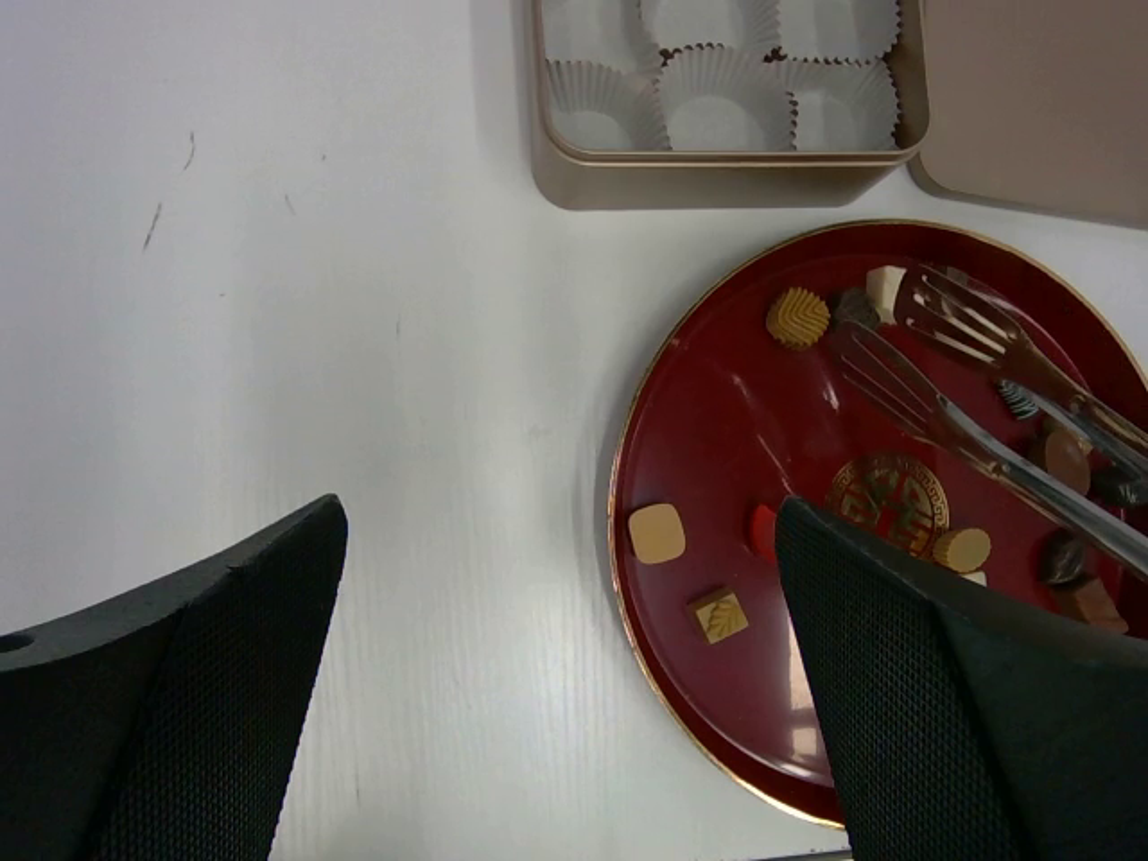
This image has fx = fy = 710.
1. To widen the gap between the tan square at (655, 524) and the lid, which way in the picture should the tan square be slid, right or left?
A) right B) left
B
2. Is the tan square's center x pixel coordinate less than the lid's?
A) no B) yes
B
